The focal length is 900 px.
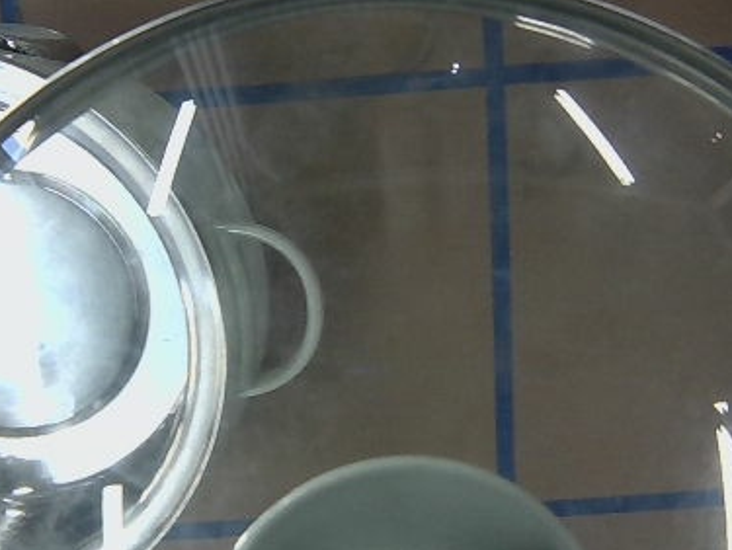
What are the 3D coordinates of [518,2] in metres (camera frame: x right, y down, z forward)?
(0.030, -0.053, 0.177)

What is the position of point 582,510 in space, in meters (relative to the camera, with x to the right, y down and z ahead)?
(0.115, 0.126, 0.484)

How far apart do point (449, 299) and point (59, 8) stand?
0.24 m

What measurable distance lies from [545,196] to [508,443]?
14.4cm

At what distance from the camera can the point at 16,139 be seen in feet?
0.57

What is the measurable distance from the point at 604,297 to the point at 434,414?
103 millimetres

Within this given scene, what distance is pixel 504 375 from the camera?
454 millimetres

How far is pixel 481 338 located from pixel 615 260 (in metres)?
0.12

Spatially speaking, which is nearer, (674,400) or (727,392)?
(727,392)

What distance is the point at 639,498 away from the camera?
48.8 centimetres

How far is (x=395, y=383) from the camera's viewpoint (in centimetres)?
42.1

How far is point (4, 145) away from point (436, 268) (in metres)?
0.30

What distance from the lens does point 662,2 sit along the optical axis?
447 millimetres

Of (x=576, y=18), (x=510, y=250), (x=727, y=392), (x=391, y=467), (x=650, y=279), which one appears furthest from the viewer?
(x=510, y=250)

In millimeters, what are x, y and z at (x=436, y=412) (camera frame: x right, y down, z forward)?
(35, 69, 454)

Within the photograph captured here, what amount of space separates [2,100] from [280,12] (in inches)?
7.58

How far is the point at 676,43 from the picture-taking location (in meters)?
0.18

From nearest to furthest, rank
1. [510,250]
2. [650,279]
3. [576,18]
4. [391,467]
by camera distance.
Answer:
[391,467], [576,18], [650,279], [510,250]

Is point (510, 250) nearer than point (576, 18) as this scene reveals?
No

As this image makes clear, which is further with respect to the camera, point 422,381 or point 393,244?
point 422,381

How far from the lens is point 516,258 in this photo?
18.28 inches

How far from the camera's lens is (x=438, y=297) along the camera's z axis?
45.9cm

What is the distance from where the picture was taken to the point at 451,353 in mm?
464
